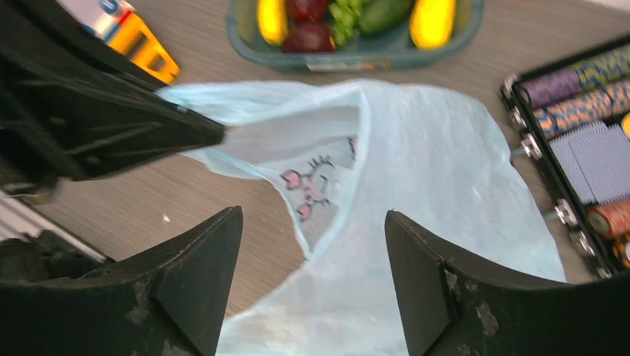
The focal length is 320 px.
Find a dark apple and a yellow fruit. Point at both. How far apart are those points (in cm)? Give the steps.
Dark apple: at (309, 38), depth ≈ 47.2 cm
Yellow fruit: at (276, 15), depth ≈ 51.7 cm
Difference in the image plane ≈ 8.0 cm
Depth difference = 51.7 − 47.2 = 4.5 cm
Total distance = √(difference in the image plane² + depth difference²) = √(8.0² + 4.5²) = 9.2 cm
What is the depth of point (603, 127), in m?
0.43
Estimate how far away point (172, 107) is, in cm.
17.3
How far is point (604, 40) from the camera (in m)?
0.48
